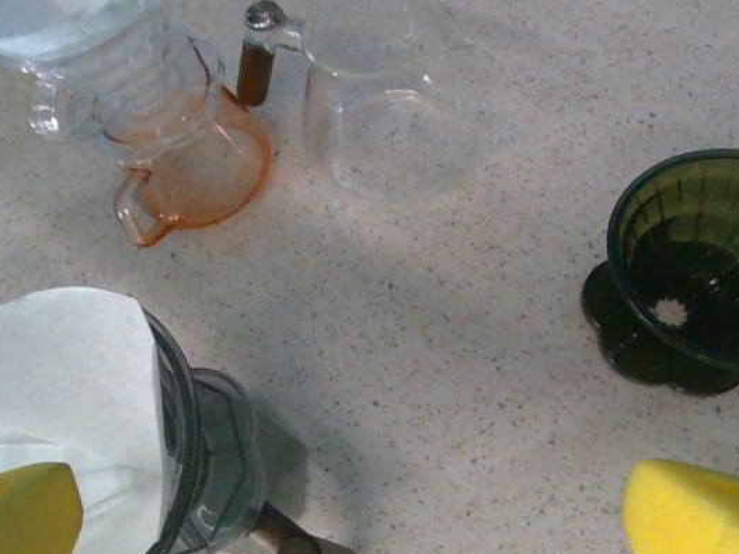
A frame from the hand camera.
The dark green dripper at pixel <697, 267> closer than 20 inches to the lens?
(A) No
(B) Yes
B
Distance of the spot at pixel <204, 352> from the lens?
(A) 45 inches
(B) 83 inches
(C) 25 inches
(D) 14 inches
D
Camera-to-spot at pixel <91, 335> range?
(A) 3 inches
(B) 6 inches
B
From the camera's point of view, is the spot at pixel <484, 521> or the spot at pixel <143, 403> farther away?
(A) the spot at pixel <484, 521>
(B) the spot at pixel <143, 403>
A
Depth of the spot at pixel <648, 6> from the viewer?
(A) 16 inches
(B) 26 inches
A
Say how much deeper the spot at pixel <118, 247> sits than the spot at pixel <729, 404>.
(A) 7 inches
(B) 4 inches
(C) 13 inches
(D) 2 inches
B
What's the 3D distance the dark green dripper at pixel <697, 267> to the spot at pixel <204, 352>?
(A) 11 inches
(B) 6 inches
A
